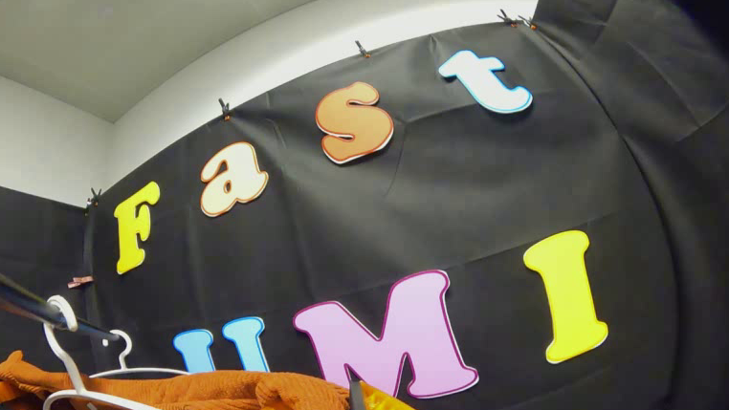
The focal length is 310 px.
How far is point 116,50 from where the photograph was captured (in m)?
1.277

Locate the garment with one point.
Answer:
(231, 396)

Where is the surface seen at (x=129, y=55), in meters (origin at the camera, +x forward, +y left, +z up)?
(1.390, 1.557, 1.289)

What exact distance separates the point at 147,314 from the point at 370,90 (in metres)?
1.004

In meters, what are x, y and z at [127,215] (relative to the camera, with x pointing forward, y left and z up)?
(0.838, 0.828, -0.013)

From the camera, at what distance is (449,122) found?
0.710 meters

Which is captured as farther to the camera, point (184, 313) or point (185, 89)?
point (185, 89)

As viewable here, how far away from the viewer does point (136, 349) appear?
65.8 cm

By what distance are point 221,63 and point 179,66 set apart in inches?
18.80

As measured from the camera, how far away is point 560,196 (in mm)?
567

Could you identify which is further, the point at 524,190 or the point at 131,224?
the point at 131,224

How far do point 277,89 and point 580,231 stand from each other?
958 millimetres

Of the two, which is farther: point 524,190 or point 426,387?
point 524,190

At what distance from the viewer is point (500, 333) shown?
49.0 cm

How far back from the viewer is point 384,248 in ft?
2.059

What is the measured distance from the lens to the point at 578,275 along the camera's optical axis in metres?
0.483

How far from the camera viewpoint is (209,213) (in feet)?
2.523

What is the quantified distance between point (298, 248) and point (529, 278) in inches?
20.01
